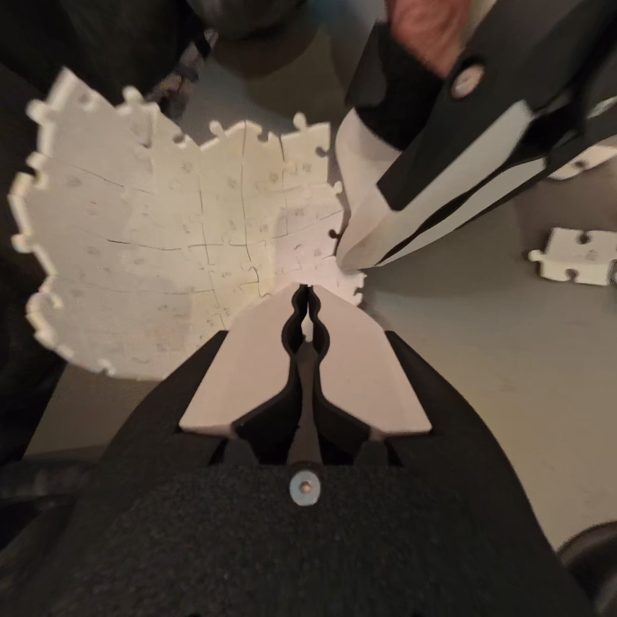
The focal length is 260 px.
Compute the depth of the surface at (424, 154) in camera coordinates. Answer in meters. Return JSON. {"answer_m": 0.08}
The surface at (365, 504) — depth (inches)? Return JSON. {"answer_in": 2}
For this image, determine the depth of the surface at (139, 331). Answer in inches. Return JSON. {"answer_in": 4}
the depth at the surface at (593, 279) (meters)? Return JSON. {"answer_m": 0.13}
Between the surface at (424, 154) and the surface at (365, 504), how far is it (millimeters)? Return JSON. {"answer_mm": 91}
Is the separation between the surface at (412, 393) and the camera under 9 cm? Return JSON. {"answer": true}
